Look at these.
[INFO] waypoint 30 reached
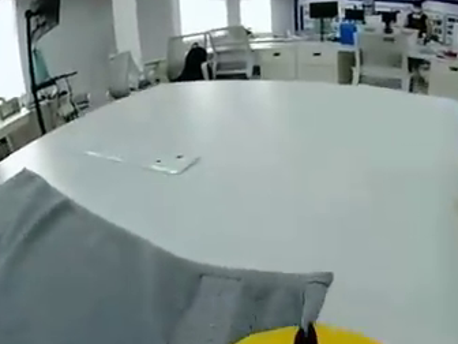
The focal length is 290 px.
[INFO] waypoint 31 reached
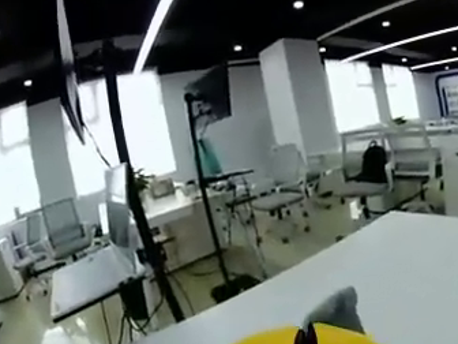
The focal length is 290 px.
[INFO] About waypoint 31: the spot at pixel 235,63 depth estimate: 202.1 inches
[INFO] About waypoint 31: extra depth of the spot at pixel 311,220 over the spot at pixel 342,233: 26.5 inches
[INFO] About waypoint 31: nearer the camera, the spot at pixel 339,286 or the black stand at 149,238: the spot at pixel 339,286
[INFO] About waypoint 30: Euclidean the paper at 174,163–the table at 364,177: 10.5 inches
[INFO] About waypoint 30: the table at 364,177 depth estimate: 12.2 inches
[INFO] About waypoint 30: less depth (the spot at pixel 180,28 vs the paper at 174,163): the paper at 174,163
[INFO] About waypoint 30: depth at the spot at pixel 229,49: 110.8 inches
